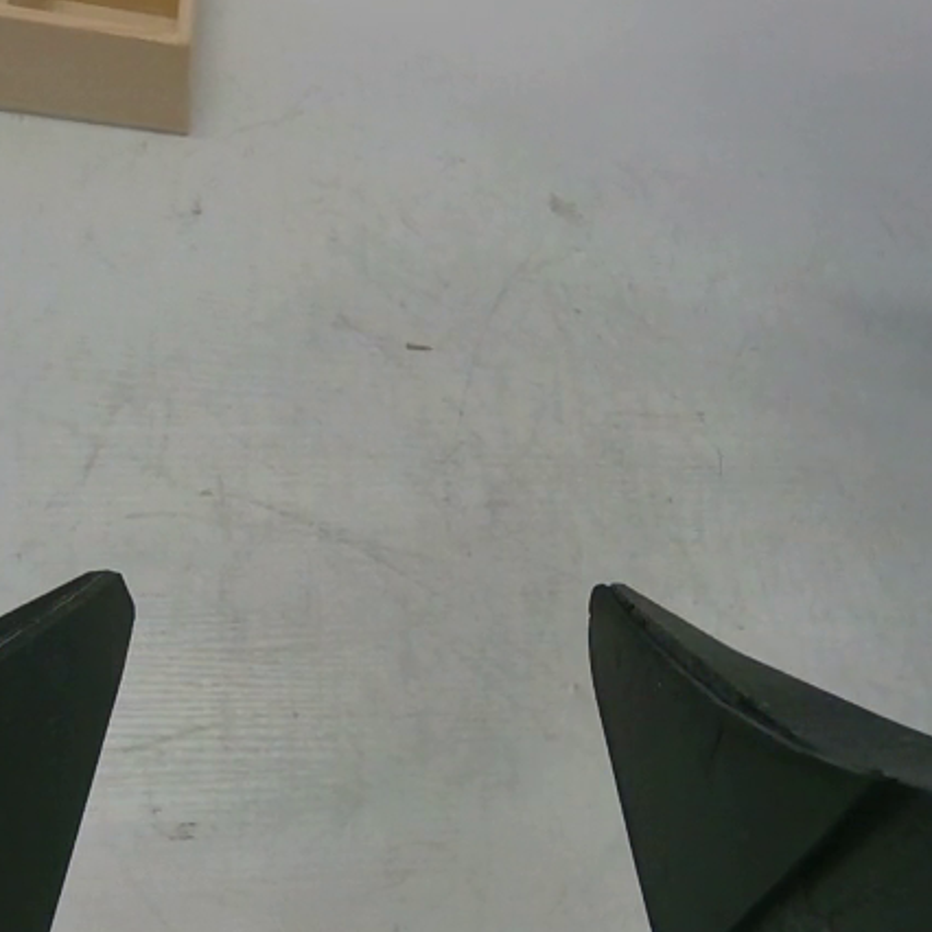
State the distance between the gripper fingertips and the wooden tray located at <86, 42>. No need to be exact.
33 centimeters
